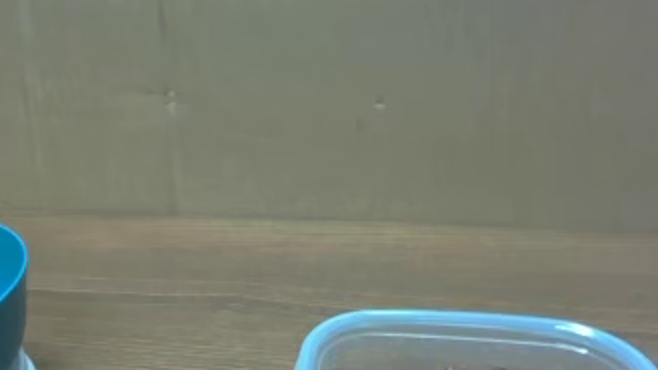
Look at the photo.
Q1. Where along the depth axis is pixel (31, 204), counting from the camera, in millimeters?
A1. Approx. 644 millimeters.

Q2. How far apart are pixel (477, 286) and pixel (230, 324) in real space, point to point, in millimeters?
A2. Approx. 193 millimeters.

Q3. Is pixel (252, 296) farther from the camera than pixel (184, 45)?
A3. No.

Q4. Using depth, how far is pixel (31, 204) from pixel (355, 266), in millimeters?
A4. Approx. 348 millimeters.

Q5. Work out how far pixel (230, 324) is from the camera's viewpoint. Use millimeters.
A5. Approx. 457 millimeters.

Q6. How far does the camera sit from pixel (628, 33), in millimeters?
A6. Approx. 570 millimeters.

